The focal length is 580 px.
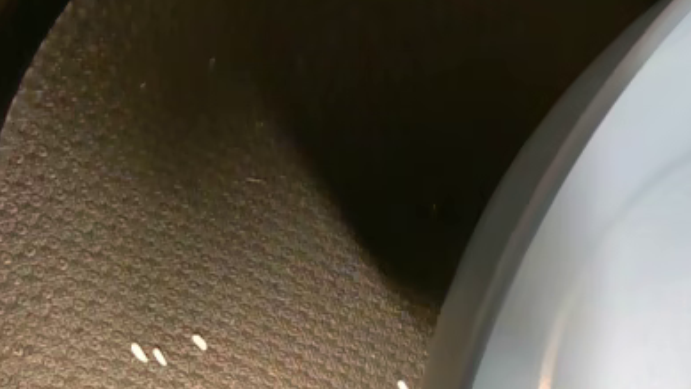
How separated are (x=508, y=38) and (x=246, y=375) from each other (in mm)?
160

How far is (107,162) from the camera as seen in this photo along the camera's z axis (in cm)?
18.7

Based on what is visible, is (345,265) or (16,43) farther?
(345,265)

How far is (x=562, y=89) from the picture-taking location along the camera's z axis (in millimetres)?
232

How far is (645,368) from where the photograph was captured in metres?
0.116

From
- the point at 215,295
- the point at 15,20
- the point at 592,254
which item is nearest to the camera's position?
the point at 592,254

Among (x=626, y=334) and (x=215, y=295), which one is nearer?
(x=626, y=334)

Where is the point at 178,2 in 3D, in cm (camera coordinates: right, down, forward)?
(-5.1, -6.0, 19.4)

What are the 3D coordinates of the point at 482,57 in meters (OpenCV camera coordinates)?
(0.053, -0.053, 0.223)

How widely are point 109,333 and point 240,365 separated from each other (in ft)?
0.136

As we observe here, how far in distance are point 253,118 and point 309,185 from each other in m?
0.029

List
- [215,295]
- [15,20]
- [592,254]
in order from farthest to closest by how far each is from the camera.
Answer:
[215,295]
[15,20]
[592,254]

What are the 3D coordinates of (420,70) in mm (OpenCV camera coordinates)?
(28, -45, 215)

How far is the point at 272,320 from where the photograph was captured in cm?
19.9

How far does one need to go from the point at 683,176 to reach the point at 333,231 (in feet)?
0.394

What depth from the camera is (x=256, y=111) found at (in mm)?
199

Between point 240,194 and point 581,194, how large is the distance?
120 mm

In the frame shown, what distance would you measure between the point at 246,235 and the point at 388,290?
5.4cm

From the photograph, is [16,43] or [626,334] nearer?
[626,334]

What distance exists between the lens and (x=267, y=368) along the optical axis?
19.8 cm

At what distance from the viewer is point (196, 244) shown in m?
0.193

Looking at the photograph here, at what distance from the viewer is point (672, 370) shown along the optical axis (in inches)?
4.59

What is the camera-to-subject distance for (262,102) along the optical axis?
7.87 inches
